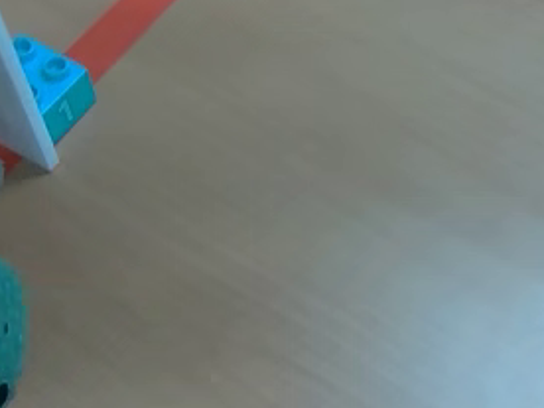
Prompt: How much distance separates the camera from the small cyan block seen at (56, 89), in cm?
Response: 32 cm

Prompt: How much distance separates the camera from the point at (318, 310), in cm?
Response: 30 cm

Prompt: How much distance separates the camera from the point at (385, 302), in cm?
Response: 30 cm

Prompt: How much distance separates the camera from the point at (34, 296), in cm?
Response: 30 cm

